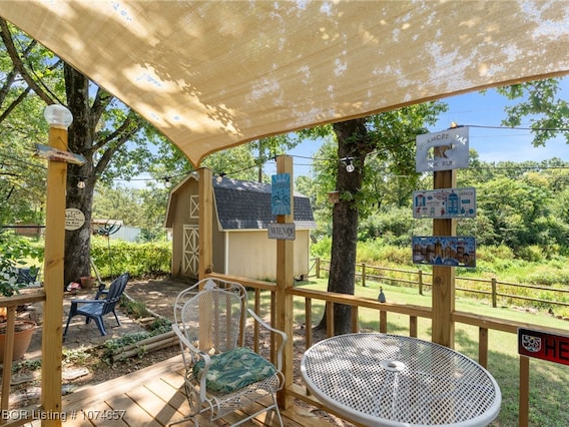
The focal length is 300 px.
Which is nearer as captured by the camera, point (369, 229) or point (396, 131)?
point (396, 131)

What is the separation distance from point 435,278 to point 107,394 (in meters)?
2.54

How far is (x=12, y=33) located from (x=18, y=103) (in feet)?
6.53

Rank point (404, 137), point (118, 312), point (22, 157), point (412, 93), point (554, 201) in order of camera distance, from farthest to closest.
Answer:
point (554, 201) > point (22, 157) > point (118, 312) > point (404, 137) > point (412, 93)

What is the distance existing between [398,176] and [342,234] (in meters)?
1.29

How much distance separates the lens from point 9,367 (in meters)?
1.70

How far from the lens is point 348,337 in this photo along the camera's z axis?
174 centimetres

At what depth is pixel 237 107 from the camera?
203 centimetres

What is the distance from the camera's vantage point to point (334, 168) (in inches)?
205

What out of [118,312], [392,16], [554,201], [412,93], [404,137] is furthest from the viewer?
[554,201]

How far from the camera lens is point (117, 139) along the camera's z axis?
25.7 feet

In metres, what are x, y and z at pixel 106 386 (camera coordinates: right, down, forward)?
(-1.45, 1.41, 2.50)

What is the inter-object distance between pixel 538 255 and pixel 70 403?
43.2 feet

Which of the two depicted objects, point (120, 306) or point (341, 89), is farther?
point (120, 306)

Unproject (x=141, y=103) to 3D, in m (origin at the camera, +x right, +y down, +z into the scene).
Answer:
(-1.01, -0.78, 2.16)

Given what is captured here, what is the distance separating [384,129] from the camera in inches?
168

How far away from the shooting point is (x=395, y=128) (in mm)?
4310

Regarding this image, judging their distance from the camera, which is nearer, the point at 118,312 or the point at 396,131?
the point at 396,131

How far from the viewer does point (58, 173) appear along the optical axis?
1.84m

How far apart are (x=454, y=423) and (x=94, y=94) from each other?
30.8 ft

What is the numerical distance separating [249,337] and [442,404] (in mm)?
4095

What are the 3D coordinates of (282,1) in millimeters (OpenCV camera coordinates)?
(-4, -848, 1206)

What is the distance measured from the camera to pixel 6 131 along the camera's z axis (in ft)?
29.4
